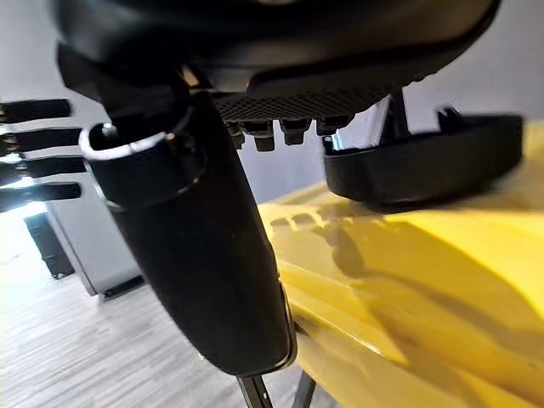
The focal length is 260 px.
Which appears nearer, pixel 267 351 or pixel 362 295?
pixel 267 351

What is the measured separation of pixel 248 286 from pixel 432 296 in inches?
3.71

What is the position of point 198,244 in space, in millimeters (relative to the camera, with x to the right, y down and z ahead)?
(-17, 8, 61)

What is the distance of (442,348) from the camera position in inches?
3.80

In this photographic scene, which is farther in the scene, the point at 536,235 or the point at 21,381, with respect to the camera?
the point at 21,381

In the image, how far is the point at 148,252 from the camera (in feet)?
0.197

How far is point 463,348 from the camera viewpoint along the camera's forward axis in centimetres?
9.3

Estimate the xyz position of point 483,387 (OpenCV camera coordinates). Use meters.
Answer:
(0.070, 0.059, 0.083)

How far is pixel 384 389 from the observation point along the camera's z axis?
116 millimetres

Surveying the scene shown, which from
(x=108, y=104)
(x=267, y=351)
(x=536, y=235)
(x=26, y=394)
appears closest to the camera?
(x=108, y=104)

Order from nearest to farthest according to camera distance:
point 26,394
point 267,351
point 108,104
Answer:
point 108,104 < point 267,351 < point 26,394

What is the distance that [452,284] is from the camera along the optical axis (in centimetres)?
11.8

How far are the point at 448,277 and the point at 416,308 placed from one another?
0.086ft

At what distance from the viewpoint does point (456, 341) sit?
0.314 feet

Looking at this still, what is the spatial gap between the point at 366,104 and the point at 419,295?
0.317 feet

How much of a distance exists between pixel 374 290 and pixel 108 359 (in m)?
1.400

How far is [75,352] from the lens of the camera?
1.220m

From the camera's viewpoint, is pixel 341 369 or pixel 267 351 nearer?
pixel 267 351

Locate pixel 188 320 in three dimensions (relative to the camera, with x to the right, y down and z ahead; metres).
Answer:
(-0.023, 0.030, 0.071)

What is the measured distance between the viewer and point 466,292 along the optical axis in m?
0.112

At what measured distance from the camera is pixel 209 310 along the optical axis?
69mm

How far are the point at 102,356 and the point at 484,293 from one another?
1.481m

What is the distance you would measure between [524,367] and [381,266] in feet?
0.230
